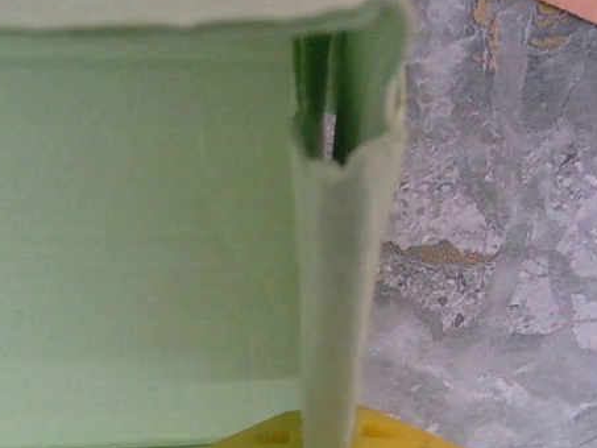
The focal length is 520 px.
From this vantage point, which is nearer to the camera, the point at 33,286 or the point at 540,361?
the point at 33,286

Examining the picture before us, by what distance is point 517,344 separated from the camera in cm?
12.0

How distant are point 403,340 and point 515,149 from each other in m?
0.049

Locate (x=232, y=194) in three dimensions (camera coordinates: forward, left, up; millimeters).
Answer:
(97, 12, 5)

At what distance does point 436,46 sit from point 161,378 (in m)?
0.087

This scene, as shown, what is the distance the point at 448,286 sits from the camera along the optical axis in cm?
11.4

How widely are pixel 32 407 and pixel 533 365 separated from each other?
0.114m

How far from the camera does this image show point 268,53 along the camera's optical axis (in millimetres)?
89

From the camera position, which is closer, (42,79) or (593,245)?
(42,79)

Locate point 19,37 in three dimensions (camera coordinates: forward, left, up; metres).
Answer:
(0.083, 0.044, 0.029)

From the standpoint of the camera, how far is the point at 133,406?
0.110 m

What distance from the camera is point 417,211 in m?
0.108

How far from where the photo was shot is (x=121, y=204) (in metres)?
0.095

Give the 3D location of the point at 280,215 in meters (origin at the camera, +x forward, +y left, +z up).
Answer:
(0.099, 0.003, 0.002)

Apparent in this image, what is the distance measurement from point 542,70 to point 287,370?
8.1 cm

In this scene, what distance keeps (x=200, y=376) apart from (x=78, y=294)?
3.0cm

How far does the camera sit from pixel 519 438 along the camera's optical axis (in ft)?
0.422

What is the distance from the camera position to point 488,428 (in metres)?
0.127

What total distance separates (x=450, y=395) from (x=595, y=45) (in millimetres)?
84

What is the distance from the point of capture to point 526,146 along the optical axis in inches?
4.15

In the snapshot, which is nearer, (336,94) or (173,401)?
(336,94)
